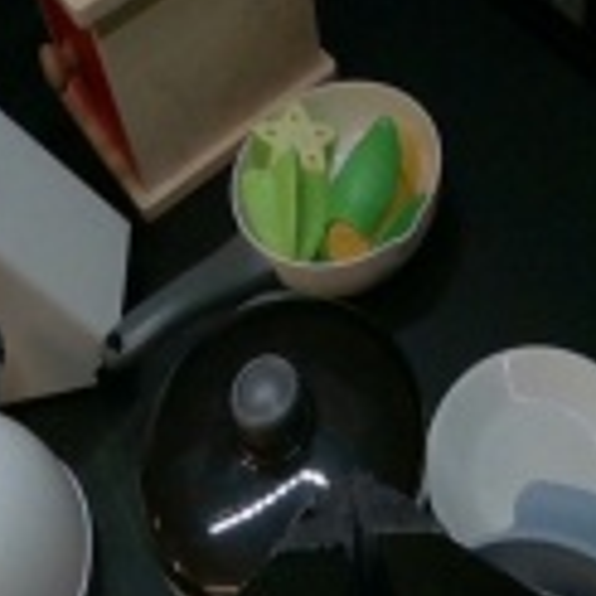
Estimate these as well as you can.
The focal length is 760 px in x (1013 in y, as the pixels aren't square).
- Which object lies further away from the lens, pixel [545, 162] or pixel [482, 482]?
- Pixel [545, 162]
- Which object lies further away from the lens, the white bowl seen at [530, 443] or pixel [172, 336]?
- Pixel [172, 336]
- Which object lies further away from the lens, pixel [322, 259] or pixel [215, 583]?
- Pixel [322, 259]
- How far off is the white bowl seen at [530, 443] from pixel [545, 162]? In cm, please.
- 16cm
